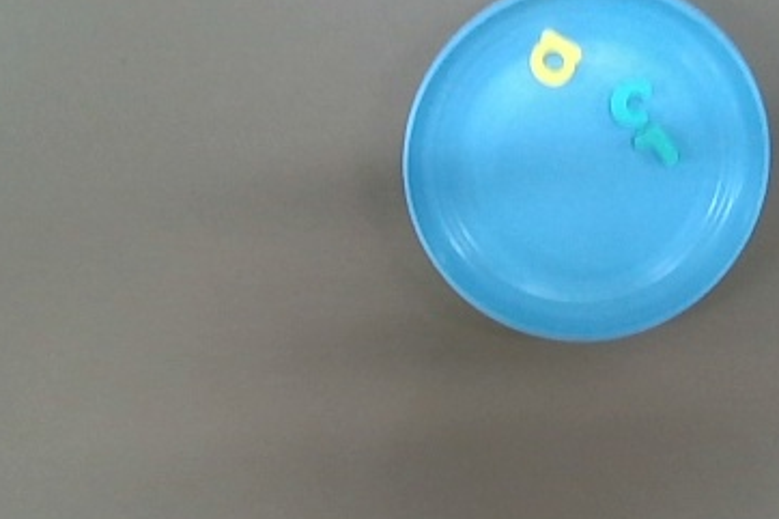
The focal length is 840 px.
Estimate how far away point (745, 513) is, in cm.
55.4
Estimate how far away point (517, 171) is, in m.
0.474
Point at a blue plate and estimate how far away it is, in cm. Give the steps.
Location: (584, 166)
Endpoints: (405, 158), (767, 158)
Apparent size = 767 - 405 = 362 px
True size ~ 19.5 cm
Distance = focal length * true size / apparent size = 840 * 19.5 / 362 = 45.2 cm
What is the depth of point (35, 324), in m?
0.541
